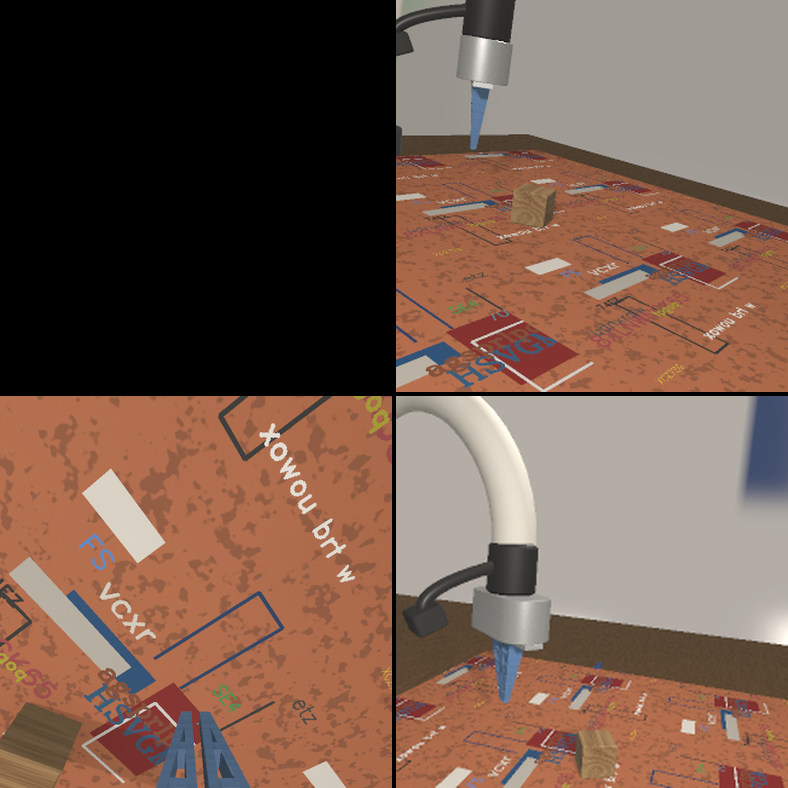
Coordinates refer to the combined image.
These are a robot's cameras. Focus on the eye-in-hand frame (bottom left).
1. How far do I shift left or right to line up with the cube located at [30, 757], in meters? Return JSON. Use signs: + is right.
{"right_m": -0.088}
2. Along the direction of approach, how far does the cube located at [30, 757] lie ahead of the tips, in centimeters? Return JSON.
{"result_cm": 2.3}
